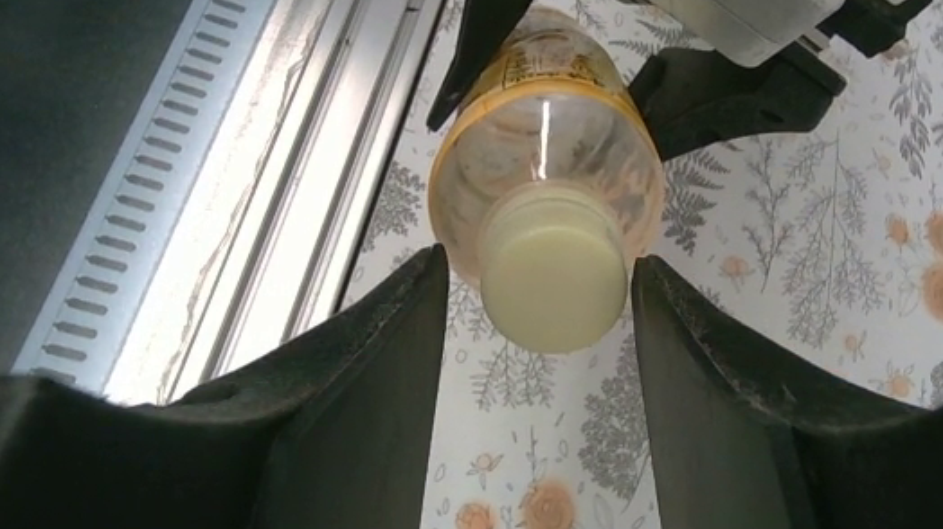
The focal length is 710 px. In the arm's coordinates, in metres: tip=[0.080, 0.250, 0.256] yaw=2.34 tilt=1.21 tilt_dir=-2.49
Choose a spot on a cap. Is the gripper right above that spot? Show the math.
Cap: pixel (547, 272)
Where the gripper would land: (538, 269)
Offset right in the image ≈ 0.000 m
Offset up in the image ≈ -0.001 m
Image right, in the arm's axes = (cos(yaw), sin(yaw)) = (cos(2.34), sin(2.34)) = (-0.696, 0.718)
Image up, in the arm's axes = (-sin(yaw), cos(yaw)) = (-0.718, -0.696)
Move = offset right * image right + offset up * image up = 0.000 * (-0.696, 0.718) + (-0.001) * (-0.718, -0.696) = (0.001, 0.001) m
Goal = tip + move = (0.080, 0.250) + (0.001, 0.001) = (0.081, 0.251) m
Distance to move = sqrt(0.001^2 + 0.001^2) = 0.001 m
Lined up (within 0.02 m)? 0.001 < 0.02, so yes
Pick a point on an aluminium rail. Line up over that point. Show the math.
Aluminium rail: pixel (317, 132)
Where the gripper would land: (538, 269)
Offset right in the image ≈ -0.059 m
Offset up in the image ≈ 0.120 m
Image right, in the arm's axes = (cos(yaw), sin(yaw)) = (cos(2.34), sin(2.34)) = (-0.696, 0.718)
Image up, in the arm's axes = (-sin(yaw), cos(yaw)) = (-0.718, -0.696)
Move = offset right * image right + offset up * image up = -0.059 * (-0.696, 0.718) + 0.120 * (-0.718, -0.696) = (-0.045, -0.126) m
Goal = tip + move = (0.080, 0.250) + (-0.045, -0.126) = (0.035, 0.124) m
Distance to move = sqrt((-0.045)^2 + (-0.126)^2) = 0.134 m
Lined up before the move (within 0.02 m)? 0.134 >= 0.02, so no
